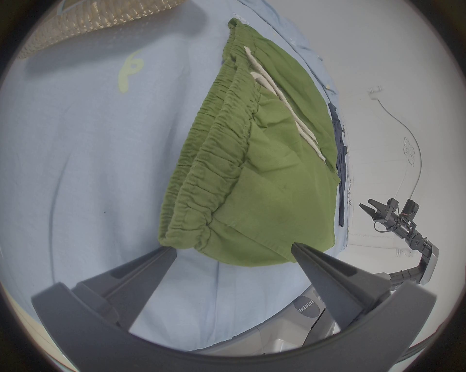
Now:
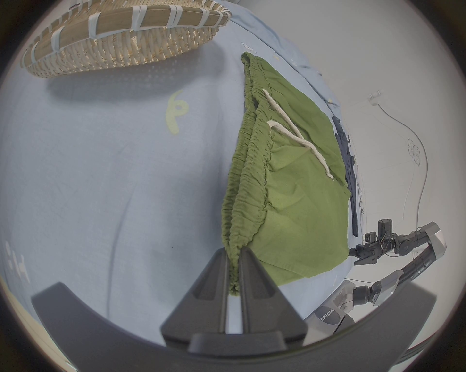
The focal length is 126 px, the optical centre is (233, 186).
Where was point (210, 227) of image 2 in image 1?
[149, 194]
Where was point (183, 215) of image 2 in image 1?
[118, 178]
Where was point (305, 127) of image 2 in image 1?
[295, 97]
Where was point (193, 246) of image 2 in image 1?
[128, 216]
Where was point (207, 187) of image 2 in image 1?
[150, 146]
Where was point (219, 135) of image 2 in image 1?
[176, 90]
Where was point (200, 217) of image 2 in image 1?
[138, 181]
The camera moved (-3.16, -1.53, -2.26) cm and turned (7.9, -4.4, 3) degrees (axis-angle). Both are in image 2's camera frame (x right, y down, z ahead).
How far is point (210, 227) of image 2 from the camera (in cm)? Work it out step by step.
Match in image 1: (149, 194)
Lens distortion: too large to triangulate
Estimated depth ≈ 10.2 cm
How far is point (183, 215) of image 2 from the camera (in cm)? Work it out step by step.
Match in image 1: (118, 178)
Lens distortion: too large to triangulate
Estimated depth ≈ 9.2 cm
